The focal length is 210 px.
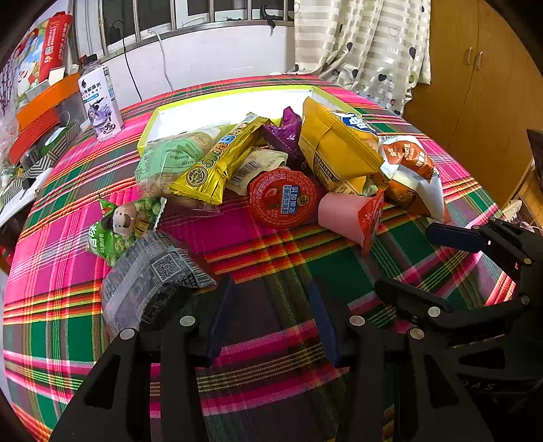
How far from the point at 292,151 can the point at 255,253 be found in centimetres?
9.6

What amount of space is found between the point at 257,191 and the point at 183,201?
0.053 metres

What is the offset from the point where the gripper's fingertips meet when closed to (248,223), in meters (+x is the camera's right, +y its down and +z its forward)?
(-0.016, -0.039, 0.028)

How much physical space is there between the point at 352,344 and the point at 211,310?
0.194 ft

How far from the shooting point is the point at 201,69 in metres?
0.586

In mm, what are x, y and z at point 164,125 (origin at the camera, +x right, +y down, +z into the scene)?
(-173, -169, 281)

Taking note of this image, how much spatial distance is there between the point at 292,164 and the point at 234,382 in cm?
16.9

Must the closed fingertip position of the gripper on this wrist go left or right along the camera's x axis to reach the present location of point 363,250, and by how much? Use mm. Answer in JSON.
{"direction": "right", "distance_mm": 60}

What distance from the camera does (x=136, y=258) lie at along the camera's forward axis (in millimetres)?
108

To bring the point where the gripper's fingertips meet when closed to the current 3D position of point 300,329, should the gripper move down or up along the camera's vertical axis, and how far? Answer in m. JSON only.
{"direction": "down", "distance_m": 0.024}

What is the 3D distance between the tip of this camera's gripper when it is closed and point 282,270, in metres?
0.012

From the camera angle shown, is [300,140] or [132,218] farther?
[300,140]

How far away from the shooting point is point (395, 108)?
78.2 cm

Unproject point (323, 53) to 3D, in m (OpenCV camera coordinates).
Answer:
(0.178, -0.580, 0.498)

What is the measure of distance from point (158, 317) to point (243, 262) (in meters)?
0.067

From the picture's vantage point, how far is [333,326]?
0.238ft

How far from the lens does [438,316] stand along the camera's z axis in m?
0.067

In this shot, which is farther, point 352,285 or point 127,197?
point 127,197

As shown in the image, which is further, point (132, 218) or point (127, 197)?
point (127, 197)

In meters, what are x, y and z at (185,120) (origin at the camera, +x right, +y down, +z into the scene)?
(-0.137, -0.175, 0.287)

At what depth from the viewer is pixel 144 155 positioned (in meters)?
0.137

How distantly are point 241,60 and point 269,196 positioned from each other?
30.77 inches

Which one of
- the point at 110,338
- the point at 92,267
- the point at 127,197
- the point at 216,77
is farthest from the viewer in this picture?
the point at 216,77

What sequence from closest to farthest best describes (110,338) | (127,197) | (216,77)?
(110,338) < (127,197) < (216,77)

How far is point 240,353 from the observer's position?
4.00 inches

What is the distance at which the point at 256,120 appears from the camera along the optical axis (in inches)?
6.75

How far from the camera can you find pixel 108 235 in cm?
11.9
